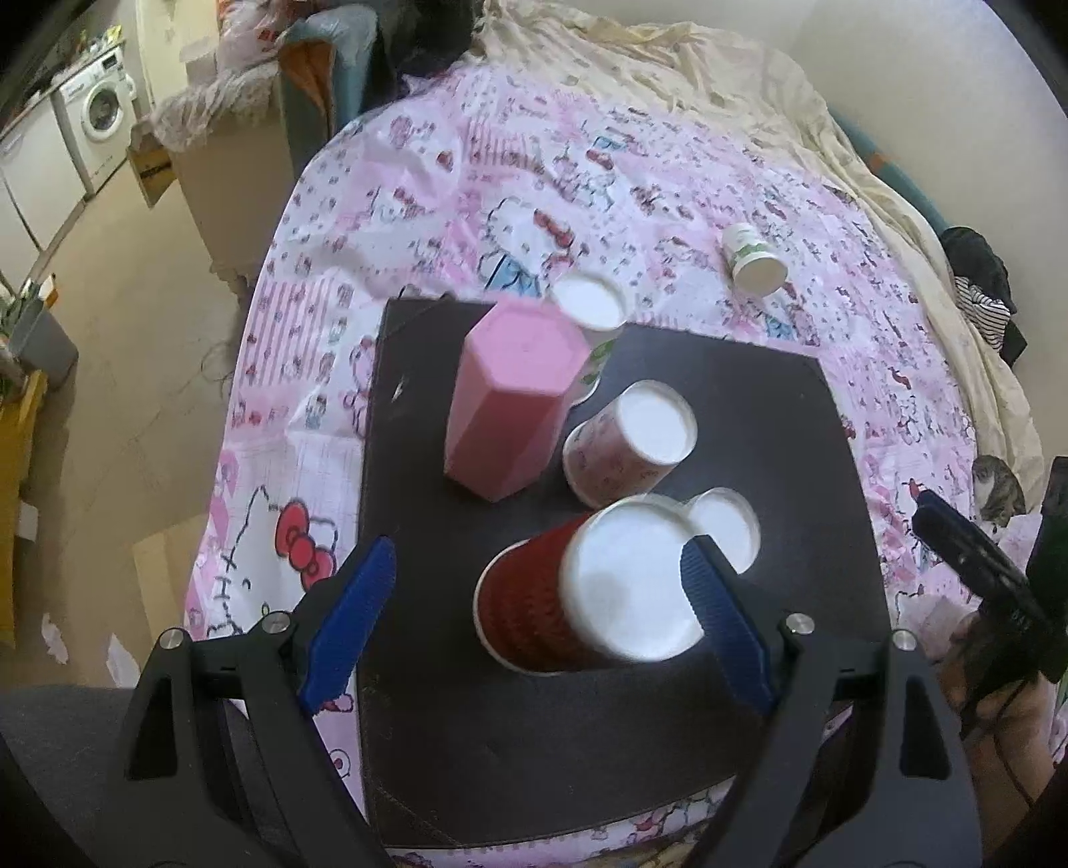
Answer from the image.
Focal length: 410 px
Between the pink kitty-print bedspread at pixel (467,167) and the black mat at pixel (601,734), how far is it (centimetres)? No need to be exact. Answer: 57 cm
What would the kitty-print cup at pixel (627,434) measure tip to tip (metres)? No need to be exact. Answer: 0.10 m
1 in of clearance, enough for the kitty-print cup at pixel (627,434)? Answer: No
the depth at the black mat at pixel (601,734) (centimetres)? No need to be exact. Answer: 21 cm
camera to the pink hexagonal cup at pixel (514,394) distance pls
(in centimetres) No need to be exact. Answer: 16 cm
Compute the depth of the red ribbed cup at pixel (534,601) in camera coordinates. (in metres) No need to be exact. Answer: 0.15 m
